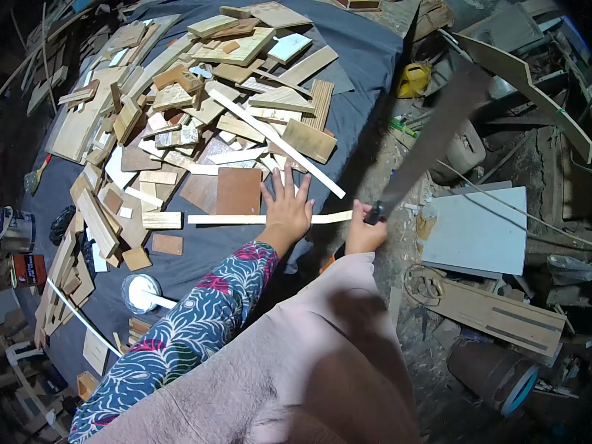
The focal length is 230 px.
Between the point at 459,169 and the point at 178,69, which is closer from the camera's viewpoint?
the point at 178,69

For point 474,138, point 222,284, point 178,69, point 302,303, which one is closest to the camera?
point 222,284

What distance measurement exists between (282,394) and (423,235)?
1.209 meters

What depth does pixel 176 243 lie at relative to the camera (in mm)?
451

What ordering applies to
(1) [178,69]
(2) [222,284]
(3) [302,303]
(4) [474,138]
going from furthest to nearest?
(4) [474,138], (1) [178,69], (3) [302,303], (2) [222,284]

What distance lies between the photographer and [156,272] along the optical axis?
0.446 metres

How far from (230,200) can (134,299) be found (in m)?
0.334

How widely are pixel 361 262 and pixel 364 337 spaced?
5.28 inches

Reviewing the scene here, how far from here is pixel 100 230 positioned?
38.6 cm

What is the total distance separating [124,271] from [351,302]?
54.1 cm

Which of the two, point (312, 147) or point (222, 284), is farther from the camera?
point (312, 147)

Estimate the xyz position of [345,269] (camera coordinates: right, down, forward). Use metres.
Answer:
(0.081, 0.077, 0.362)

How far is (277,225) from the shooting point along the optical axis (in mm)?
419

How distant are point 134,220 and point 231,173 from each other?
0.896 feet

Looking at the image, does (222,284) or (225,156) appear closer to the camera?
(222,284)

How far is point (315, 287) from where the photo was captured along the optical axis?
1.230 ft

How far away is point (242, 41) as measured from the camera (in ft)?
1.452

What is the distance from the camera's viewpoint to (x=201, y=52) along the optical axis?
452mm

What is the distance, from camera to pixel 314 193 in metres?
0.468

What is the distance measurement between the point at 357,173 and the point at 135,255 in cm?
114.7

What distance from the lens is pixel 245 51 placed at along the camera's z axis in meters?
0.420

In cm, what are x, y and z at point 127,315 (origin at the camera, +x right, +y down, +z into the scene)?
(-43.4, 24.3, 43.2)

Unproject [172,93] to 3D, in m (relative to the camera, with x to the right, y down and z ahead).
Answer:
(-0.282, -0.301, 0.406)
